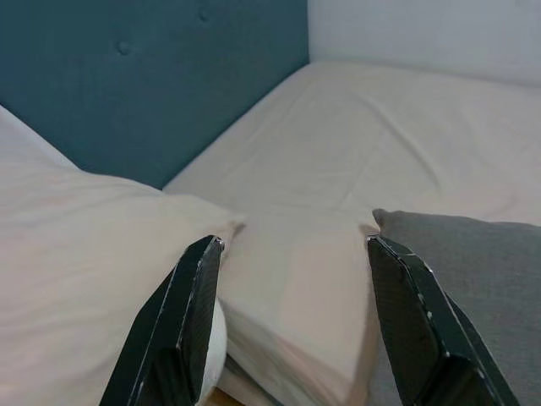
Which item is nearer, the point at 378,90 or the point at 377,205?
the point at 377,205

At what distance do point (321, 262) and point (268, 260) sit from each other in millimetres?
93

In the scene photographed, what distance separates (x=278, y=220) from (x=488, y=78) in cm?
70.1

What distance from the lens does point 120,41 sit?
60.7 centimetres

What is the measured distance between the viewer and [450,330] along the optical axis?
0.071 metres

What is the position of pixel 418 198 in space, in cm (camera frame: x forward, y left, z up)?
(64.9, -27.3, 0.6)

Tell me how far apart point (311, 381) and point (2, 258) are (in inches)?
17.43

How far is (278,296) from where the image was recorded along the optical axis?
549 mm

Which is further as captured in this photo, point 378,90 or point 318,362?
point 378,90

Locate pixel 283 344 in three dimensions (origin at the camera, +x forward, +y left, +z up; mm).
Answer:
(503, -14, -210)

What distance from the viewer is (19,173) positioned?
20.72 inches

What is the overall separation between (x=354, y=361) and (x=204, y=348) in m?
0.424

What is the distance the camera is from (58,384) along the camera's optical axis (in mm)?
388

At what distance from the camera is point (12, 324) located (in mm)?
399

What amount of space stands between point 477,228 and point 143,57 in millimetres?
635

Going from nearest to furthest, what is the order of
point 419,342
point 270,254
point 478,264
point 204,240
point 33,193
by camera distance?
point 419,342 < point 204,240 < point 478,264 < point 33,193 < point 270,254

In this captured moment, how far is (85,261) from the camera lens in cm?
45.1

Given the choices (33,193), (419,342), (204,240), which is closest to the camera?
(419,342)

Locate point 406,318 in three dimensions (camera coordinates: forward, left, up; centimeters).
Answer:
(8.2, -3.2, -2.8)

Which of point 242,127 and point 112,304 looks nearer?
point 112,304

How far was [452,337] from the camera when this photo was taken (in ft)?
0.227

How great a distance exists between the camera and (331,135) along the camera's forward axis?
2.759ft

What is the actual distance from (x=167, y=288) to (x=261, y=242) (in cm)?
55.8
